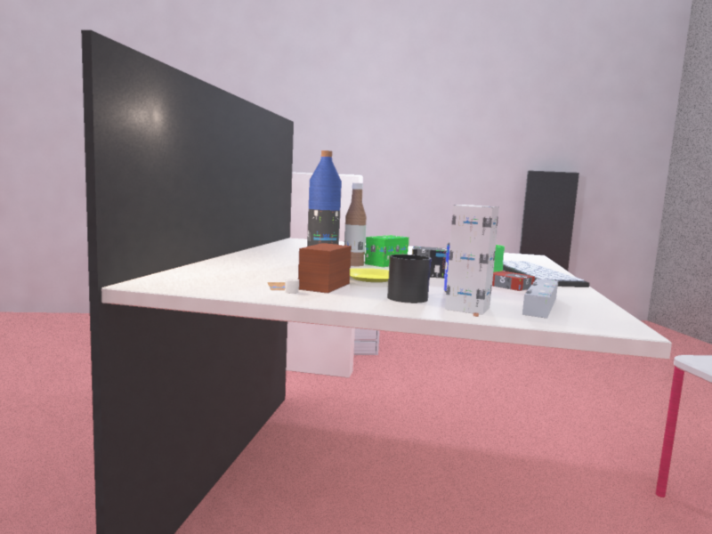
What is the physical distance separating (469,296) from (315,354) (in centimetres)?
169.3

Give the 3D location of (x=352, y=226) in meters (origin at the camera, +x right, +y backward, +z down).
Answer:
(-0.009, -1.406, -0.112)

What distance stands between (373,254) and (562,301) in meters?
0.545

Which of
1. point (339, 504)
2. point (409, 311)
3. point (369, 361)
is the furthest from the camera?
point (369, 361)

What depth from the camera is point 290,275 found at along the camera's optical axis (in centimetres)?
122.6

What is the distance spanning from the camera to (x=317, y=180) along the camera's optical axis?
4.379 ft

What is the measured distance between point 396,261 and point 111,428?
2.230ft

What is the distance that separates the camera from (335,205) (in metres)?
1.352

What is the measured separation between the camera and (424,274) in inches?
38.88

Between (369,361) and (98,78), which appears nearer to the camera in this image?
(98,78)

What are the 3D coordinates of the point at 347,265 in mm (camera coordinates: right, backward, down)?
(-19, -1127, -3)

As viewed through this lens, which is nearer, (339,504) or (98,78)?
(98,78)

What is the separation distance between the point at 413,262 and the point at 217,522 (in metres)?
0.959

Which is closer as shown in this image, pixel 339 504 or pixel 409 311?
pixel 409 311

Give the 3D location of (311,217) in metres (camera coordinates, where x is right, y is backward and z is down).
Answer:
(-0.120, -1.360, -0.132)

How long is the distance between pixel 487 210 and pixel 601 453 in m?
1.441

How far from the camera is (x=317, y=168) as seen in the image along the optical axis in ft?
4.437

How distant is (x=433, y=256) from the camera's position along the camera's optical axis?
1.289 m

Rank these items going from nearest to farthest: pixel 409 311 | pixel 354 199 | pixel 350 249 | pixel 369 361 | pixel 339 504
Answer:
pixel 409 311, pixel 350 249, pixel 354 199, pixel 339 504, pixel 369 361

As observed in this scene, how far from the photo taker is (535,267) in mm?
1468

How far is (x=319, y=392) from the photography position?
232.0cm

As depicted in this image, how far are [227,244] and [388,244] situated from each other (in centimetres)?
48.6

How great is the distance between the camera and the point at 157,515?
1.249 metres
